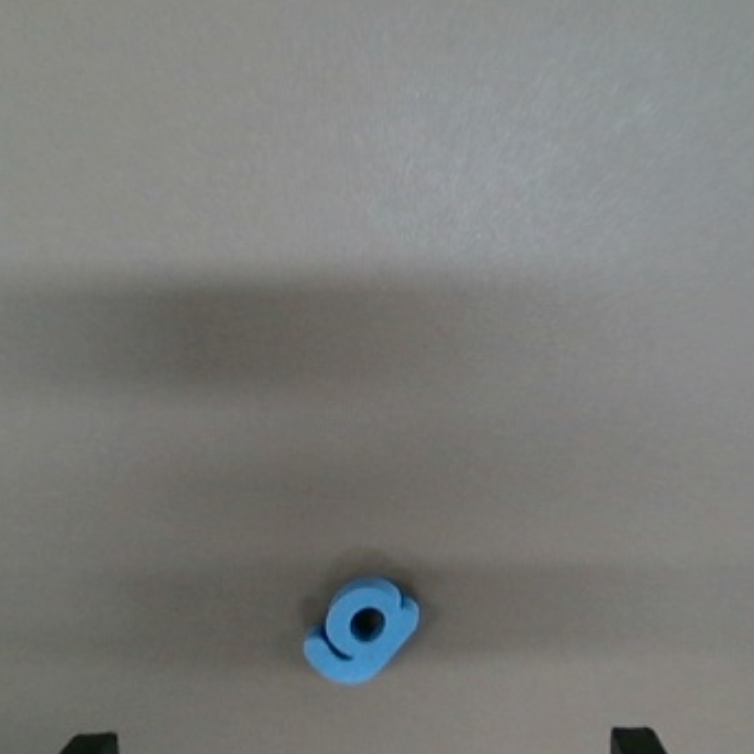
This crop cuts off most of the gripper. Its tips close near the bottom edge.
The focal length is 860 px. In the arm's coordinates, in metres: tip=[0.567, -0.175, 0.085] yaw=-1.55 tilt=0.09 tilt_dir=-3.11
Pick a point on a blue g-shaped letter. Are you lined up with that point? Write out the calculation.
Blue g-shaped letter: pixel (362, 629)
Where the gripper would land: (380, 589)
Error right in the picture ≈ -0.006 m
Error up in the picture ≈ -0.015 m
Picture right, in the arm's axes = (cos(yaw), sin(yaw)) = (cos(-1.55), sin(-1.55)) = (0.021, -1.000)
Picture up, in the arm's axes = (-sin(yaw), cos(yaw)) = (1.000, 0.021)
Move = error right * picture right + error up * picture up = -0.006 * (0.021, -1.000) + (-0.015) * (1.000, 0.021) = (-0.015, 0.006) m
Target = tip + move = (0.567, -0.175) + (-0.015, 0.006) = (0.552, -0.169) m
Length of the move = sqrt((-0.015)^2 + 0.006^2) = 0.016 m
Lined up (within 0.02 m)? 0.016 < 0.02, so yes
